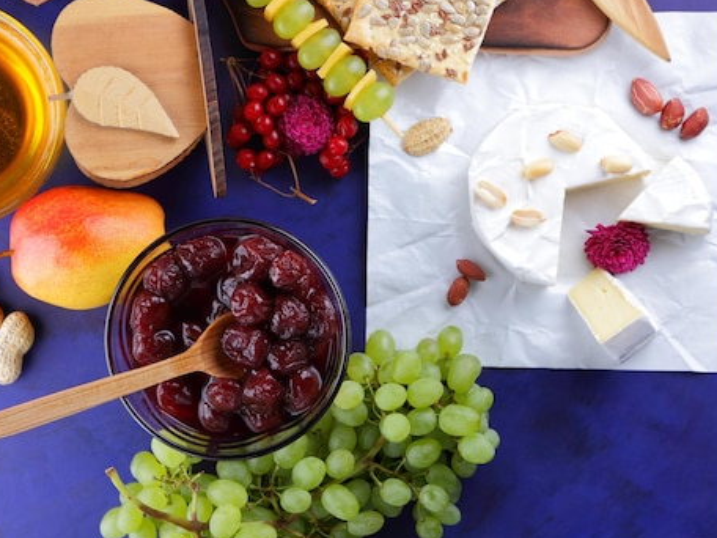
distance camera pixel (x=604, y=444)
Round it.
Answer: Its depth is about 89 centimeters.
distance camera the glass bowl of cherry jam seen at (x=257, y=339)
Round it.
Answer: Its depth is about 72 centimeters.
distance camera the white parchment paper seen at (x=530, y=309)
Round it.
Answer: Its depth is about 87 centimeters.
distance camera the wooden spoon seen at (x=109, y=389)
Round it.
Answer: Its depth is about 72 centimeters.
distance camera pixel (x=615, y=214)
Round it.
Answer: Its depth is about 88 centimeters.
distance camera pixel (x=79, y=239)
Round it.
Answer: Its depth is about 84 centimeters.
